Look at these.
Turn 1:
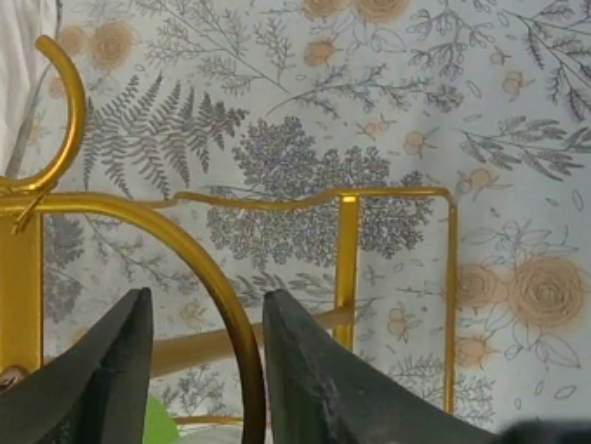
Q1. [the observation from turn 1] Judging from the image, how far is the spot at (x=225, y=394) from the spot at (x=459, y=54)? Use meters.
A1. Around 0.274 metres

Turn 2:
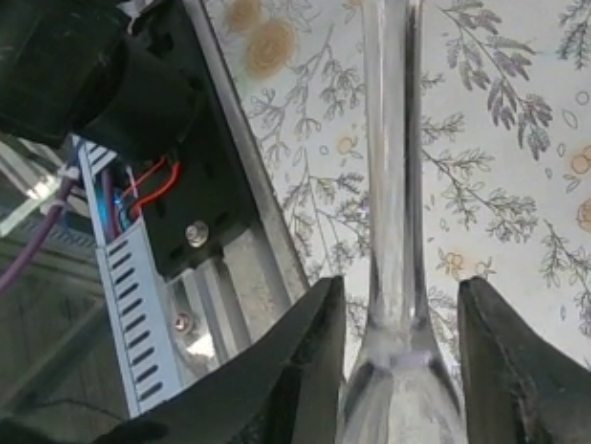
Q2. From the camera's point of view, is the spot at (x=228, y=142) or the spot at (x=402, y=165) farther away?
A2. The spot at (x=228, y=142)

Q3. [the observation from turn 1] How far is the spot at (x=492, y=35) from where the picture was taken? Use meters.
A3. Around 0.446 metres

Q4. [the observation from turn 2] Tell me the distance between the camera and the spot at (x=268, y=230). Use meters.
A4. Around 0.415 metres

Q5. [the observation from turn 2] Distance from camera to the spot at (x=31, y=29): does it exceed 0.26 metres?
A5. Yes

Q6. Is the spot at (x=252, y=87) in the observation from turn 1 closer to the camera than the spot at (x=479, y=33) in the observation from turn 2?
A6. No

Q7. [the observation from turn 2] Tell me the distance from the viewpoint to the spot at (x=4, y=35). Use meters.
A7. Around 0.359 metres

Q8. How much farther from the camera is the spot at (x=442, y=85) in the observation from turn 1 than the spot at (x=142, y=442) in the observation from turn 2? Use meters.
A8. 0.378 metres

